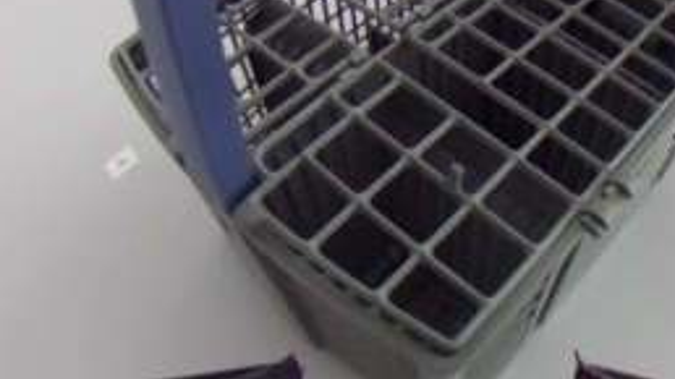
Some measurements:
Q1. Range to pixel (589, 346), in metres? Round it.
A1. 0.23 m

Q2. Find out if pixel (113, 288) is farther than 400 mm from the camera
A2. Nope

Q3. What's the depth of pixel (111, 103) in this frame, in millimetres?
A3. 344 mm

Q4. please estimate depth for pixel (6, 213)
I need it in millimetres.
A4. 313 mm

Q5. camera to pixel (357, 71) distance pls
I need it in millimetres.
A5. 162 mm

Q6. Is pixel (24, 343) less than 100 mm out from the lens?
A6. Nope

